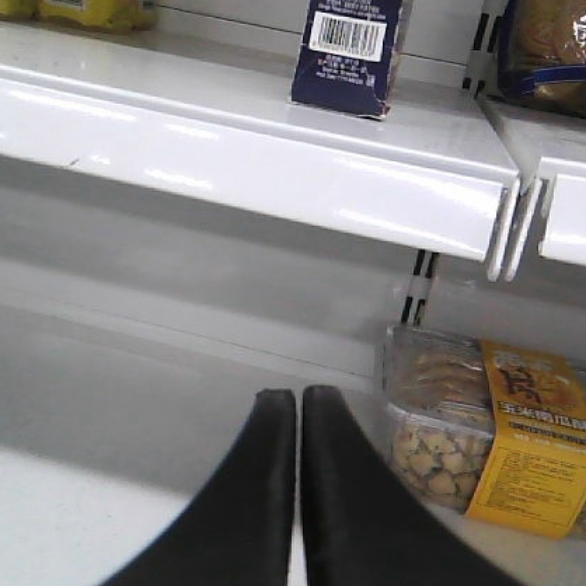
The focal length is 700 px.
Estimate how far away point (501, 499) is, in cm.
49.9
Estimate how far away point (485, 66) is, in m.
0.56
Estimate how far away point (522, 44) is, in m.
0.47
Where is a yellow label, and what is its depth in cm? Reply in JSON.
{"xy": [546, 457], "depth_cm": 47.2}
